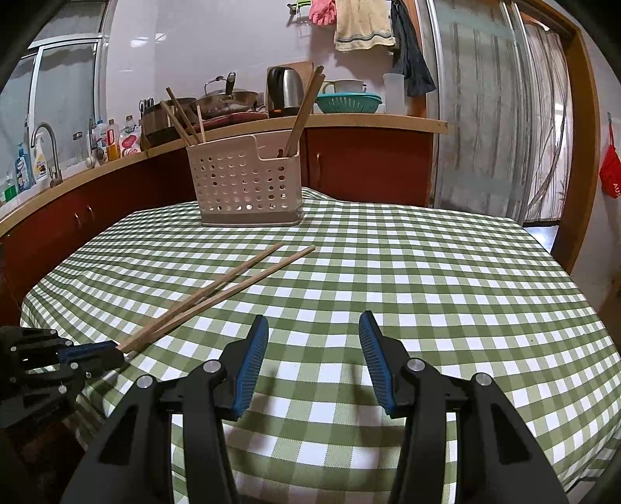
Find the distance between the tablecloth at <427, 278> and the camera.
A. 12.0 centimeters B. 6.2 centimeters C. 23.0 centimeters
C. 23.0 centimeters
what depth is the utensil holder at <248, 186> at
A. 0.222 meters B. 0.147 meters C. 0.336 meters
C. 0.336 meters
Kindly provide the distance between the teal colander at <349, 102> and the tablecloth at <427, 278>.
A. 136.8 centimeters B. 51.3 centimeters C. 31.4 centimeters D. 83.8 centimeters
D. 83.8 centimeters
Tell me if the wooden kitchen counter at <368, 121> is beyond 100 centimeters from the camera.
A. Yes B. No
B. No
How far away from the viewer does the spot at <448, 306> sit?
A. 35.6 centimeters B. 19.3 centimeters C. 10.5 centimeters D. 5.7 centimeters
B. 19.3 centimeters
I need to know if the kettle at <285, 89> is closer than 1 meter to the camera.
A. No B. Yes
B. Yes
